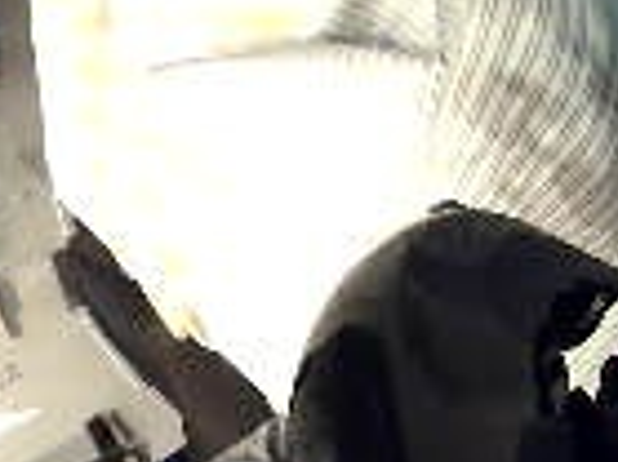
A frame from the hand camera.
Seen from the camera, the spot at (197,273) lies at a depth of 369 millimeters.
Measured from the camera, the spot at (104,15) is 330 millimeters away.
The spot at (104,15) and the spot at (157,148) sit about 185 millimeters from each other.
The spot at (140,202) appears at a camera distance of 407 millimeters.
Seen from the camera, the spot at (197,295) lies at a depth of 384 millimeters.
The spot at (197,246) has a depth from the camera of 352 millimeters.
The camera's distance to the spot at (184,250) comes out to 371 millimeters.
